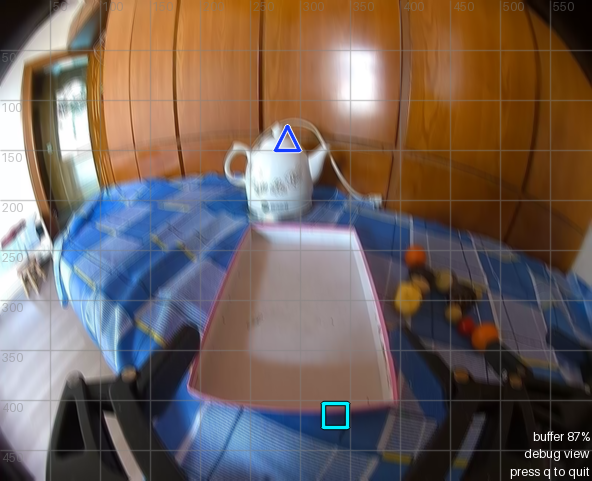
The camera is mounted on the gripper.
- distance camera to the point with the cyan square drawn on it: 0.174 m
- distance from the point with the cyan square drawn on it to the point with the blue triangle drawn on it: 0.478 m
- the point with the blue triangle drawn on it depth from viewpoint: 0.432 m
